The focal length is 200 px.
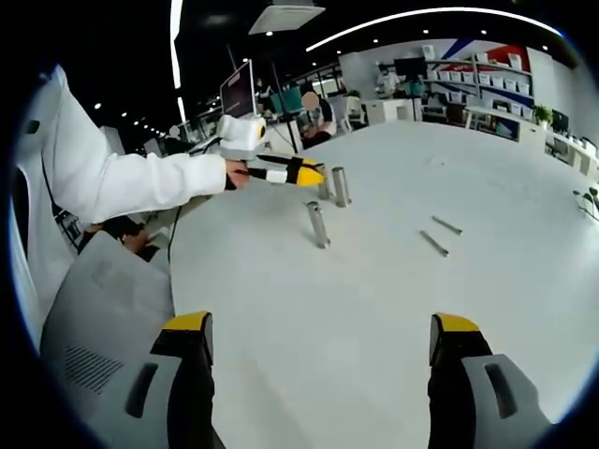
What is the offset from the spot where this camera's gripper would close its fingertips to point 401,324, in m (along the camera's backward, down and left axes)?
(-0.025, 0.023, -0.076)

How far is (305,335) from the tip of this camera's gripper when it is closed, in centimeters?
5.6

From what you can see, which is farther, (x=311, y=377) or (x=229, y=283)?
(x=229, y=283)

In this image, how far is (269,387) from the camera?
128mm

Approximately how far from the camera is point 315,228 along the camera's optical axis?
0.244 meters

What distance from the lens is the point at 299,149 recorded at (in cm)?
220.1

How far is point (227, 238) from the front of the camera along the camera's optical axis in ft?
1.106

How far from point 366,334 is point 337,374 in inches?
1.74

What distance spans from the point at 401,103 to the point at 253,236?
3.894 meters

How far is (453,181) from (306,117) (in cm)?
248.9

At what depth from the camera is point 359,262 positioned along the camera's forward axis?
0.223m

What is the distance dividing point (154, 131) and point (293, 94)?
409.8 cm

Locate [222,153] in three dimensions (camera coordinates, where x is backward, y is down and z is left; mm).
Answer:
(-293, -127, 150)

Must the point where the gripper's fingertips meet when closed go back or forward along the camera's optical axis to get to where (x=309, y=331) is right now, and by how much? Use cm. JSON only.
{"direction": "forward", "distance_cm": 4.4}

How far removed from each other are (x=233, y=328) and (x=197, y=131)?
4.869 m

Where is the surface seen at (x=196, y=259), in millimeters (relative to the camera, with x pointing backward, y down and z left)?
(-310, 54, 207)

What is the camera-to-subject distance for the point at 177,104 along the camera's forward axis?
126.79 inches

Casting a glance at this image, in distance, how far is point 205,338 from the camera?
0.251 ft

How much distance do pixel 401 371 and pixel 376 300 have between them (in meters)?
0.076

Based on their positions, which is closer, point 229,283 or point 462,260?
point 462,260

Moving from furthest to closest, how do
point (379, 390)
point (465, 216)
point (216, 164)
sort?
point (216, 164) → point (465, 216) → point (379, 390)

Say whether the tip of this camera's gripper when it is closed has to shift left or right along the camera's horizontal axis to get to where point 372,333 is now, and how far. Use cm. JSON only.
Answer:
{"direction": "right", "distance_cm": 4.9}

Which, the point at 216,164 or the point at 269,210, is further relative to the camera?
the point at 269,210

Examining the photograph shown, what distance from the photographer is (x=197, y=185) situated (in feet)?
0.926

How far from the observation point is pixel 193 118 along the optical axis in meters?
3.555

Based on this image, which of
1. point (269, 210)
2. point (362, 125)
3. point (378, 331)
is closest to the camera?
point (378, 331)

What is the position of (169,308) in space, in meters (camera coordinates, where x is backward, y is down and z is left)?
(-0.241, 0.127, 0.228)
